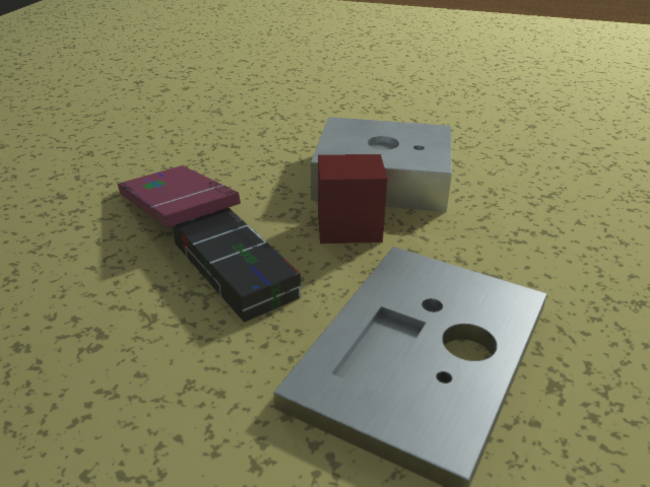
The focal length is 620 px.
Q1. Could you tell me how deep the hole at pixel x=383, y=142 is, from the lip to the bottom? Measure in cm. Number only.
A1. 0.6

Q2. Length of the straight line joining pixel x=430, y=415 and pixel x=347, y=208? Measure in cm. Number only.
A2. 17.0

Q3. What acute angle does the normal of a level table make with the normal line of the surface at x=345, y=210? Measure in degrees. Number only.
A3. 90

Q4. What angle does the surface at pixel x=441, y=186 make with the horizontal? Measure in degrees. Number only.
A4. 90

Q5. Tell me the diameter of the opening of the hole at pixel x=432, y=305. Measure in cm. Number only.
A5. 1.3

